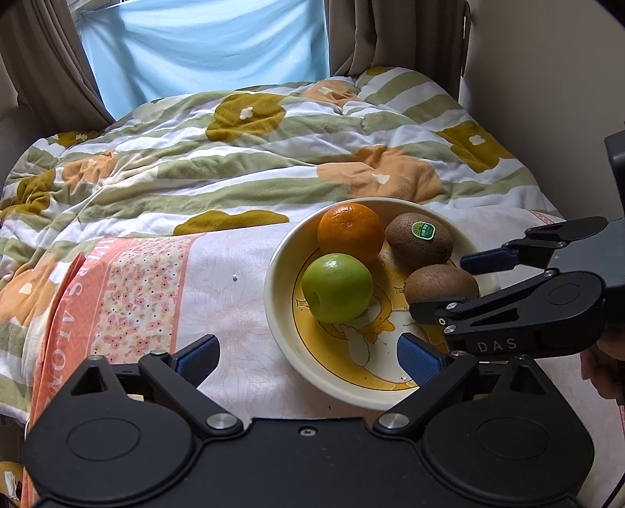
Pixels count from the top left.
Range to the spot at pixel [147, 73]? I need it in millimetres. Around 1014 millimetres
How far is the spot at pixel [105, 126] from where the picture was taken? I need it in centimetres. Around 105.9 centimetres
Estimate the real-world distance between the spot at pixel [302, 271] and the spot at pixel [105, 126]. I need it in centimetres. Around 147.5 centimetres
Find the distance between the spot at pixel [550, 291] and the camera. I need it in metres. Around 0.105 metres
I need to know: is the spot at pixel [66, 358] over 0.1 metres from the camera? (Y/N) Y
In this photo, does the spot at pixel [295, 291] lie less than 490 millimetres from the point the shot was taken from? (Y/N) Y
